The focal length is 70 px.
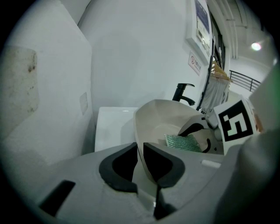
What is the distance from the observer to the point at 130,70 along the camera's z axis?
0.258 metres

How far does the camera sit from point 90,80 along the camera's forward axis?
206 mm

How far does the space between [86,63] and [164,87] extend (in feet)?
1.245

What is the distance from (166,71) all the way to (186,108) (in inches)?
9.27

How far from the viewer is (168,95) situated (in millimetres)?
406

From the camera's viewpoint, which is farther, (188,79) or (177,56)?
(188,79)

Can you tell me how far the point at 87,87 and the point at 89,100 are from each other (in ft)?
0.180

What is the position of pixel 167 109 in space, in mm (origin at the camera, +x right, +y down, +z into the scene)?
(101, -7, 239)

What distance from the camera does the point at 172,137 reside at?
6.92 inches

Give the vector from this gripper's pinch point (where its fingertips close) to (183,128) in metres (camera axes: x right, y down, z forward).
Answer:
(0.124, 0.000, 0.066)

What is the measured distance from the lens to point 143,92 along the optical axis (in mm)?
329

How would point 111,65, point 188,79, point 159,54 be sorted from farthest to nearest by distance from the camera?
point 188,79 → point 159,54 → point 111,65

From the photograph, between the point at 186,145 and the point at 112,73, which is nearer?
the point at 186,145

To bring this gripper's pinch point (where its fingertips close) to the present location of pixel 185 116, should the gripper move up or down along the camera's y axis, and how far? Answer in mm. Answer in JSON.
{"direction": "up", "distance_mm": 33}

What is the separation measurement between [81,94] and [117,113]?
150 millimetres

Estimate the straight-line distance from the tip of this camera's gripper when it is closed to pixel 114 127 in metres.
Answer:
0.141

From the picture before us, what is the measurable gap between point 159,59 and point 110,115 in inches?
14.22

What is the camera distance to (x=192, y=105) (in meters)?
0.255

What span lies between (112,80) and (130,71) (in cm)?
8.6

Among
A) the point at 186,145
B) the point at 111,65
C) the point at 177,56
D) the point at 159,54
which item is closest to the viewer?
the point at 186,145

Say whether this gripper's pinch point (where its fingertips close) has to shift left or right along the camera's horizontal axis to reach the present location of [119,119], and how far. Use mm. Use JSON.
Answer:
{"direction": "left", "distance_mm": 86}

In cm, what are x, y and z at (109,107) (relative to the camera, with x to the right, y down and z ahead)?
(-14.0, -1.8, 28.2)

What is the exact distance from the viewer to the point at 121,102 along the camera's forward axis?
0.997ft

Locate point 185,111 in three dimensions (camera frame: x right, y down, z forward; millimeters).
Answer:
(179, 0, 235)

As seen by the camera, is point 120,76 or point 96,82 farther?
point 120,76

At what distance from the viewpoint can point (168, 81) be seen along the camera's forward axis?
1.182 ft

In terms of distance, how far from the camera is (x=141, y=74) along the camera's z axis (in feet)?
0.928
